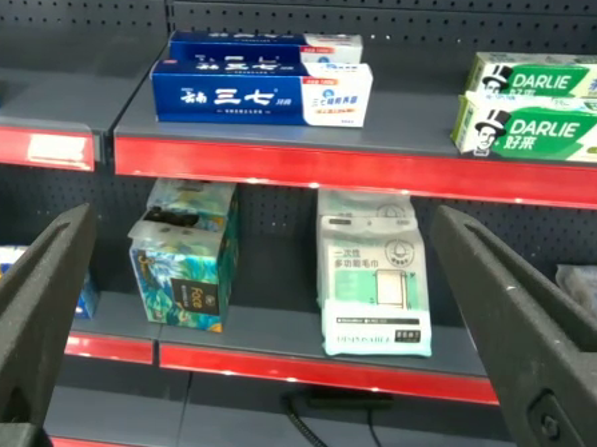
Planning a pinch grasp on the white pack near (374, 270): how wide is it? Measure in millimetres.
171mm
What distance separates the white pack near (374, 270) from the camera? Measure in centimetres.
73.3cm
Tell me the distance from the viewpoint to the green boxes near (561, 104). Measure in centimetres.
41.7cm
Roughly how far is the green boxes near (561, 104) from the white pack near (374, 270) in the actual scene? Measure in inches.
14.7in
